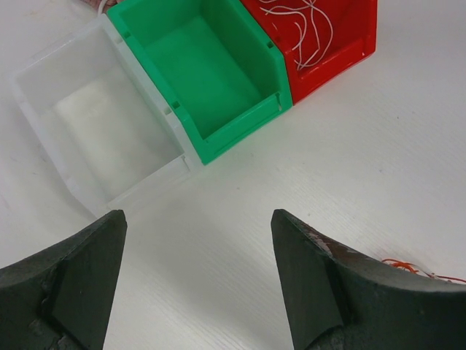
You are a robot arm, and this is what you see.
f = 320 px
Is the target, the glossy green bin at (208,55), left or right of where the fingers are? right
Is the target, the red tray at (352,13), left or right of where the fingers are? right
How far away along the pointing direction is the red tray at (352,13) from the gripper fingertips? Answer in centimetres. 28.2cm
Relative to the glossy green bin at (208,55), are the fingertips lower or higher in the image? lower
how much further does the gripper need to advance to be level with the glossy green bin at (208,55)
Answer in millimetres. 282mm
